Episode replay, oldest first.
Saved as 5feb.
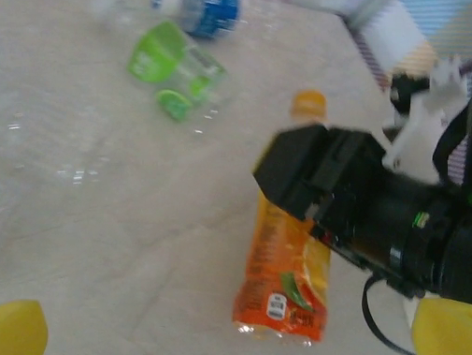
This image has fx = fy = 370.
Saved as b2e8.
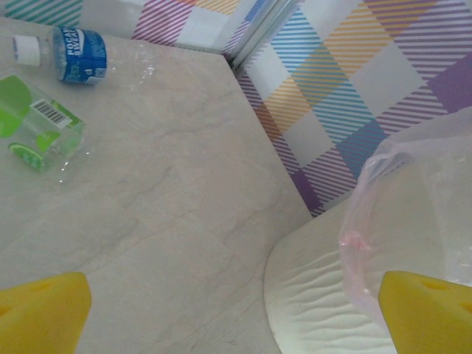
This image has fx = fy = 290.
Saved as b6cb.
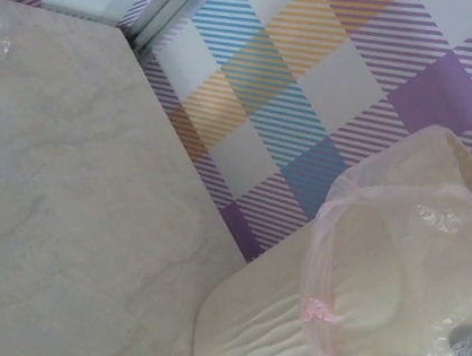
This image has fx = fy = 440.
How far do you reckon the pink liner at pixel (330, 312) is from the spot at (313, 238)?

55 millimeters

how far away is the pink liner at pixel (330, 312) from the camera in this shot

312 millimeters

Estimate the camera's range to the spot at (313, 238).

329 millimeters

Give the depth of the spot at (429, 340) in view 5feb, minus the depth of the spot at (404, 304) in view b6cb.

-187 millimeters

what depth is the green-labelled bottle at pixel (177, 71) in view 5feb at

328 millimeters

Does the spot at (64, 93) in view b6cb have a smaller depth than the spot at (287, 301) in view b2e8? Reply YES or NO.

NO

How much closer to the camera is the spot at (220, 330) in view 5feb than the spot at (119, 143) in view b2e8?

84 millimeters

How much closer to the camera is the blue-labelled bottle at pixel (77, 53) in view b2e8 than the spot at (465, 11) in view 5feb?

234 millimeters

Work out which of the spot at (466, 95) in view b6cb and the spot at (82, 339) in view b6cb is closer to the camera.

The spot at (82, 339) in view b6cb

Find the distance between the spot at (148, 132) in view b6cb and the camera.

581 millimeters

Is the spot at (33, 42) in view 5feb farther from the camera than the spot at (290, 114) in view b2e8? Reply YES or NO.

NO

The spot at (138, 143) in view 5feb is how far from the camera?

334 millimeters

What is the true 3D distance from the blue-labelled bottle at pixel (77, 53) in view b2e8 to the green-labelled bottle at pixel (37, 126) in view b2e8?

117 millimeters

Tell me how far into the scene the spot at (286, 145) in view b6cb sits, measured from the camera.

620 millimeters

